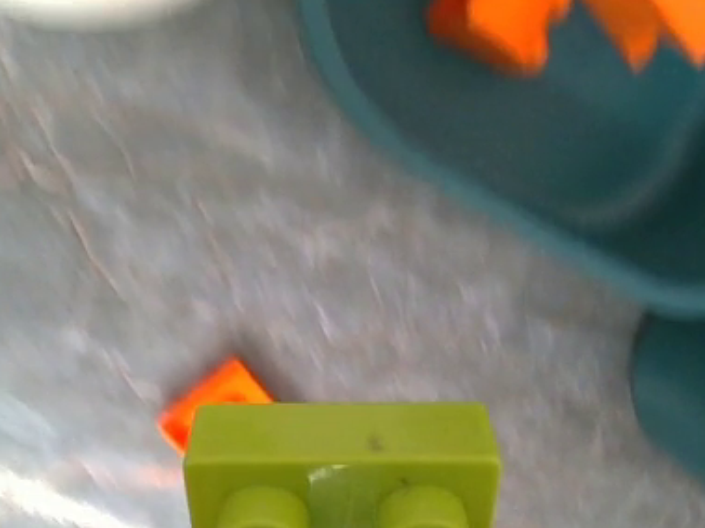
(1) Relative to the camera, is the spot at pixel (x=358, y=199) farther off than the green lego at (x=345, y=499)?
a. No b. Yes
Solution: b. Yes
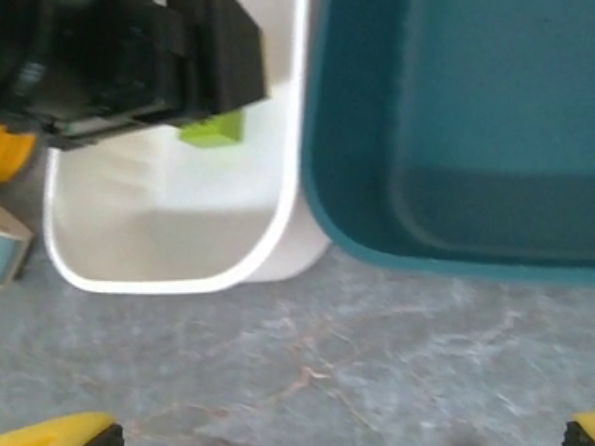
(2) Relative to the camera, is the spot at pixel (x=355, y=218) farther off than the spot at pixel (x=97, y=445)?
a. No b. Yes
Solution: b. Yes
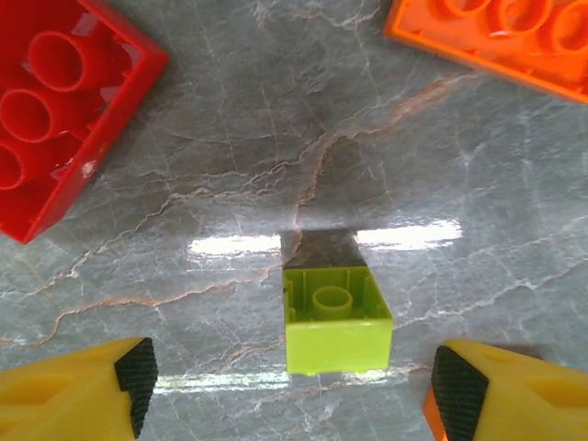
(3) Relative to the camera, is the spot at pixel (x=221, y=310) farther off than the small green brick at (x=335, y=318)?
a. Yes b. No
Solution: a. Yes
